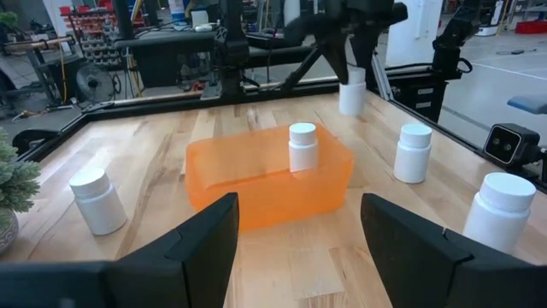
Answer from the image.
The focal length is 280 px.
[request] Reading across the image the way English is read, which one comes later, the green plant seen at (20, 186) or the bottle seen at (498, 215)?
[reply] the bottle
[request] Seen from the camera, would moving rightward make the gripper's sideways miss of the green plant worse?
[reply] yes
